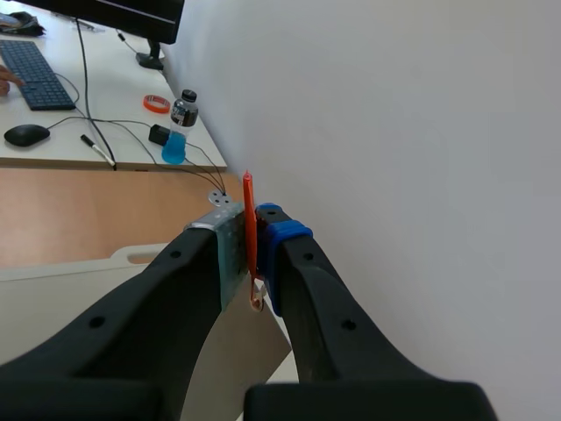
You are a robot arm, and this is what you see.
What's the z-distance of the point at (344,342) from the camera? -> Around 6.1 centimeters.
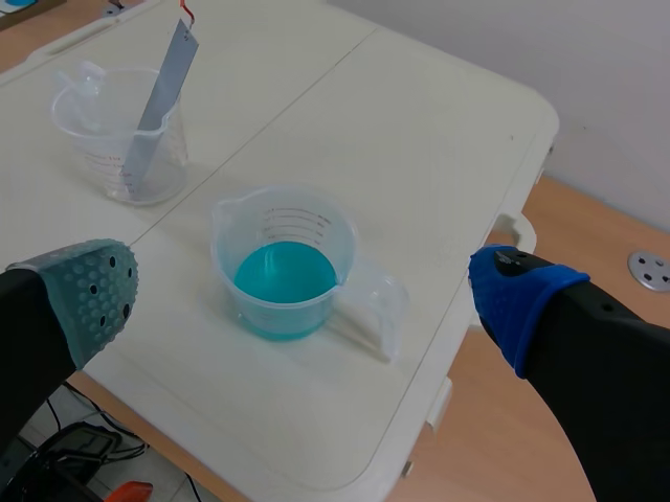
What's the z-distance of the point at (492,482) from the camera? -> Around 46.9 centimeters.
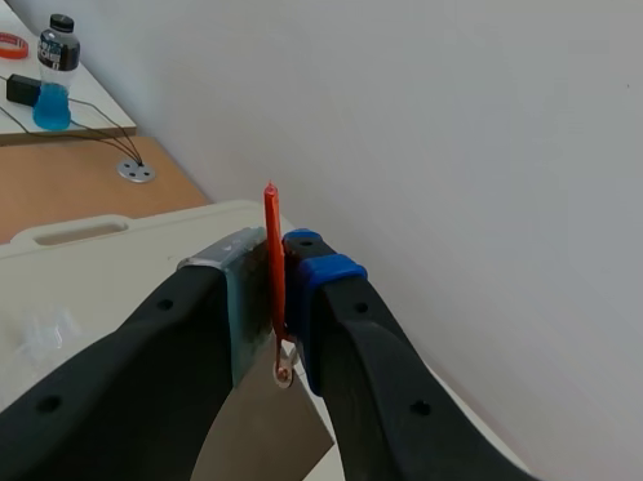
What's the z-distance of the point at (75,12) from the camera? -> Around 123.5 centimeters.
